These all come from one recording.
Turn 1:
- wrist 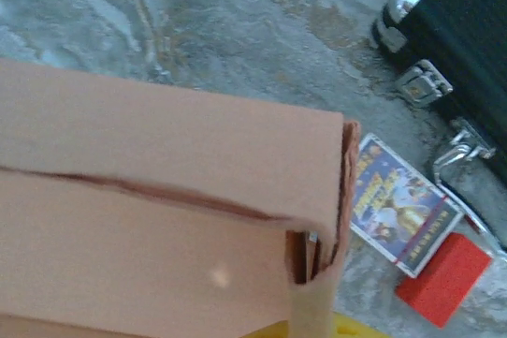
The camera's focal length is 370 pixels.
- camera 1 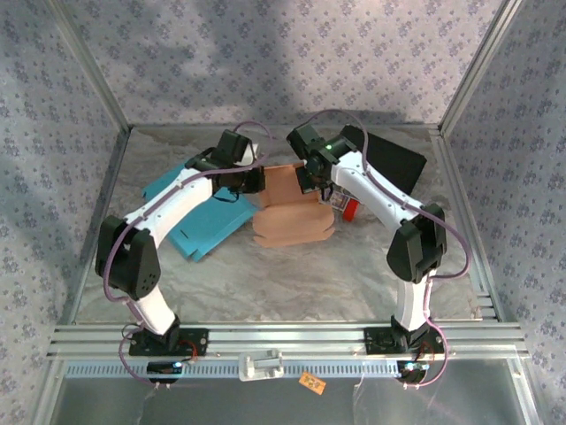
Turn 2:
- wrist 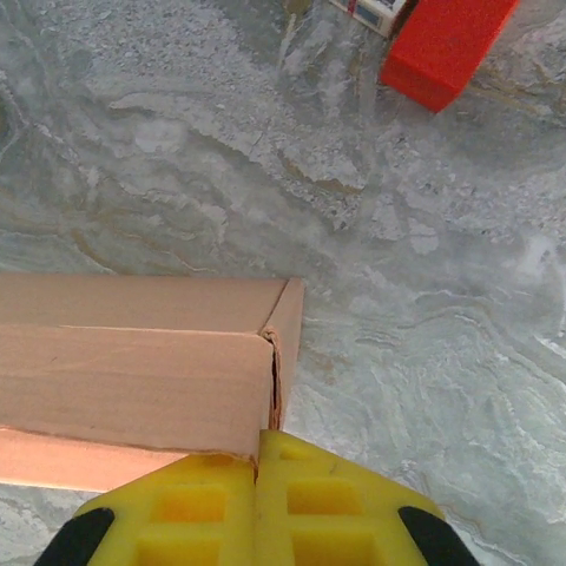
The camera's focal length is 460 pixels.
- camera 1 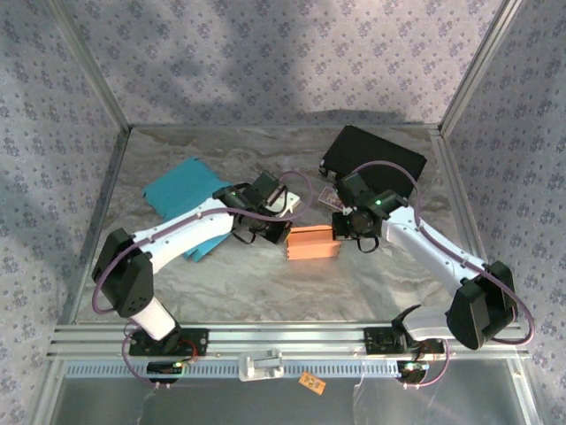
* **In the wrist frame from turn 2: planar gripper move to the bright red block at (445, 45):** right: 6.8 centimeters, up: 7.9 centimeters
